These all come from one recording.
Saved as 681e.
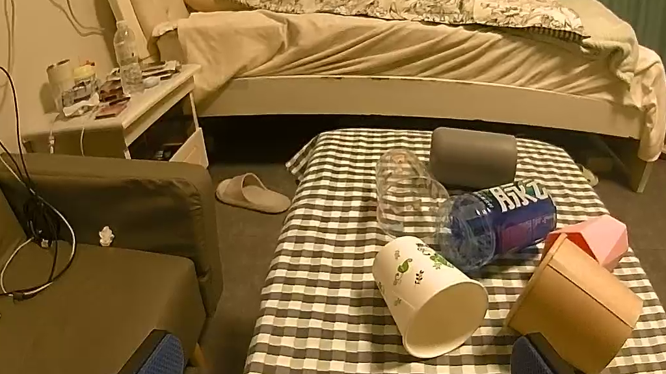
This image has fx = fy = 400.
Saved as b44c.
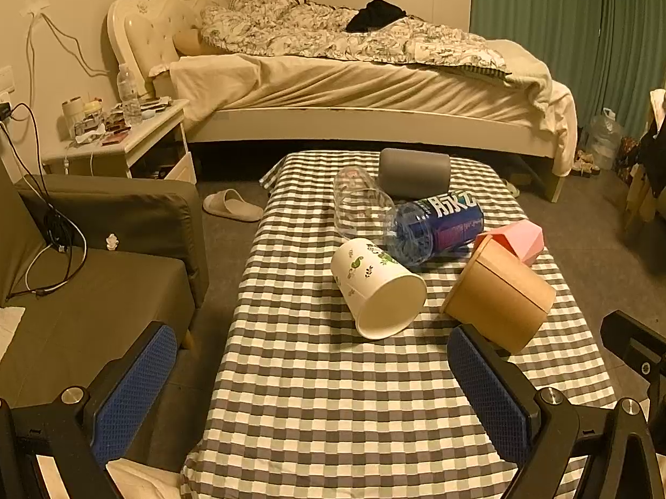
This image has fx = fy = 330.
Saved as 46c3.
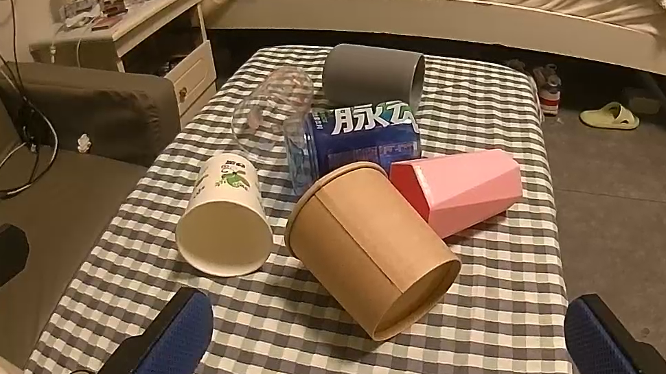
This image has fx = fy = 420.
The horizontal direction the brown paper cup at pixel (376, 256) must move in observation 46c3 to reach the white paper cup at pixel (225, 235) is left.
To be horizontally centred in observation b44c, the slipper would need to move right.
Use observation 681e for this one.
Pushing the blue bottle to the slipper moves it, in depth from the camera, farther
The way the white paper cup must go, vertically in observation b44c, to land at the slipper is up.
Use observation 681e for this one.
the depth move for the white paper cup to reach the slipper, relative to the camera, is farther
